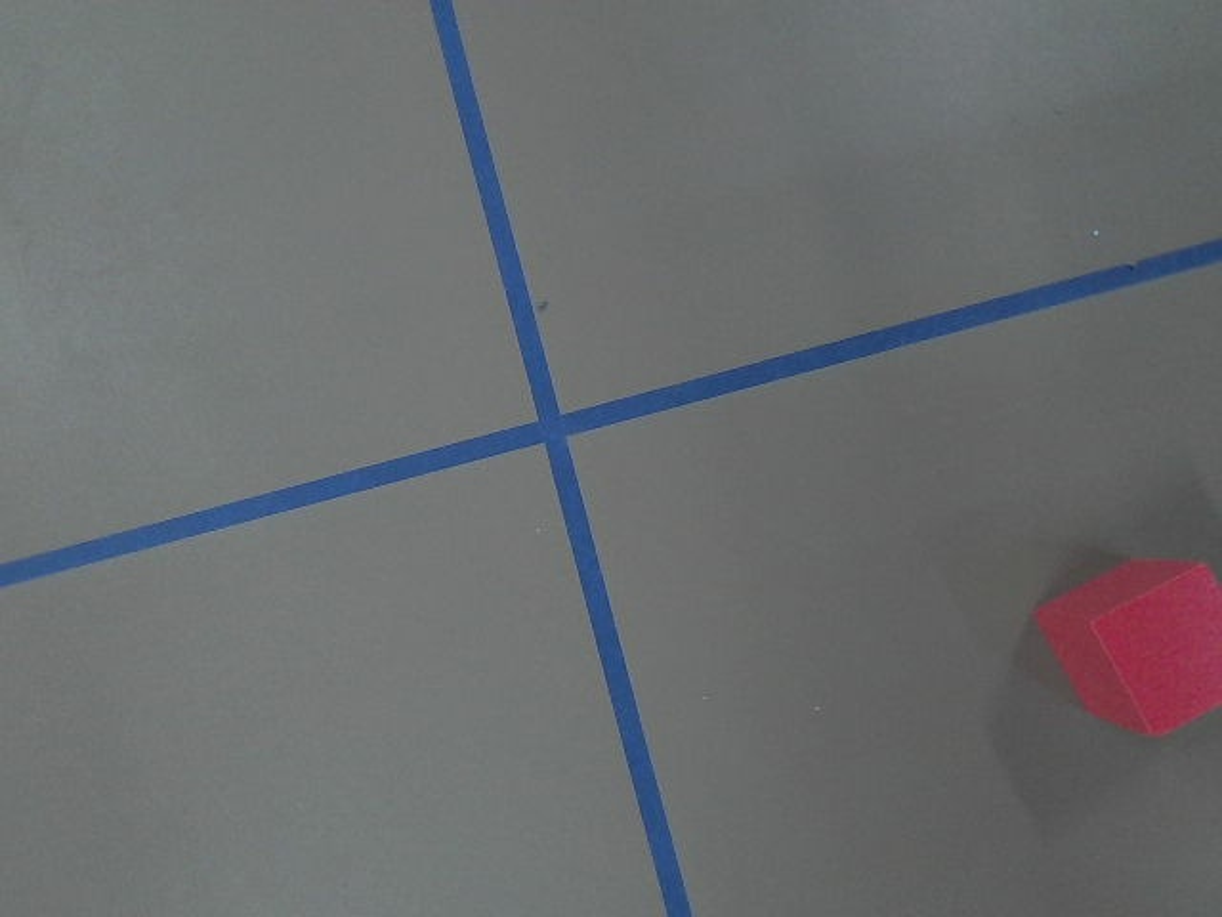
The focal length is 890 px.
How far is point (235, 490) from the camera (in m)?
0.395
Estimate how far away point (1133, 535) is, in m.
0.382
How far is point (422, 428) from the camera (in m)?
0.395
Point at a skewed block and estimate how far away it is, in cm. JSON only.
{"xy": [1135, 635], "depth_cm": 33.3}
